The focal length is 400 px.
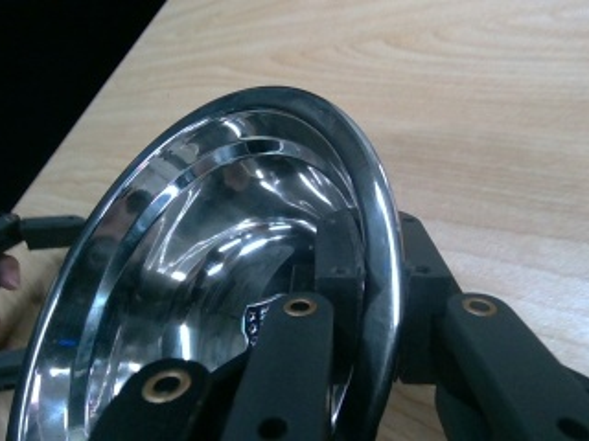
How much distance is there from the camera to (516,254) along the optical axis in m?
0.120

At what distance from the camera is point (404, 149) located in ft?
0.553

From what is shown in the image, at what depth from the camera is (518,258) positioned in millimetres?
119

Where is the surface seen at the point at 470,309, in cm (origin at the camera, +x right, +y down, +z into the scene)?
(3.1, 1.6, 6.8)

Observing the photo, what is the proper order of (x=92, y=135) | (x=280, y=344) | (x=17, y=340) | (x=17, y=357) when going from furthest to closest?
(x=92, y=135) → (x=17, y=340) → (x=17, y=357) → (x=280, y=344)

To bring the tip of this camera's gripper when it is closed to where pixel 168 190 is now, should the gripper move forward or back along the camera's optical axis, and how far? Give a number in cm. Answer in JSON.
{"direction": "forward", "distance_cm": 7.0}

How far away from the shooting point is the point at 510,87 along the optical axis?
0.151 metres

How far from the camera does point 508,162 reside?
0.449ft

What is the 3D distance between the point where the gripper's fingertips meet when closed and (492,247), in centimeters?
4.8

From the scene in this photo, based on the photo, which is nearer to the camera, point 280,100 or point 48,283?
point 280,100

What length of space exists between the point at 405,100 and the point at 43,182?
0.406 m

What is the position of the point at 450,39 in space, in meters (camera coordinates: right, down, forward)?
(0.075, -0.087, 0.185)

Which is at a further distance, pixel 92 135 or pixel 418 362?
pixel 92 135

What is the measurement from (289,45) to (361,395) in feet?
0.841

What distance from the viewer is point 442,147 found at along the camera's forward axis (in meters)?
0.157

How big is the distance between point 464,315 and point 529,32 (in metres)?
0.150

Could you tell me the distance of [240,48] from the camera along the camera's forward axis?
319 millimetres

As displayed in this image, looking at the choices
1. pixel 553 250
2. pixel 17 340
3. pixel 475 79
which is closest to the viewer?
pixel 553 250

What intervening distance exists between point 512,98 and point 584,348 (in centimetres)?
9.6

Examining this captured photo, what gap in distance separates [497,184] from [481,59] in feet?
0.219

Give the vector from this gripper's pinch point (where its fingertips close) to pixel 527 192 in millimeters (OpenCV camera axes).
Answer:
(59, -16, 16)

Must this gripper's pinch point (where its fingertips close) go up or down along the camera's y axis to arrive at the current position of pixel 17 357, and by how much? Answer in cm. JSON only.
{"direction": "down", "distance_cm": 6.3}

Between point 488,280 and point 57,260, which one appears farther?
point 57,260

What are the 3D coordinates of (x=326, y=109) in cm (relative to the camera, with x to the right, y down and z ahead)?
(0.9, -3.1, 11.1)

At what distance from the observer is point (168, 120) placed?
0.331m

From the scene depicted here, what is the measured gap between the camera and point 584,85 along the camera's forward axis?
13.3cm

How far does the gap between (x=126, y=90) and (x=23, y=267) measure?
0.652ft
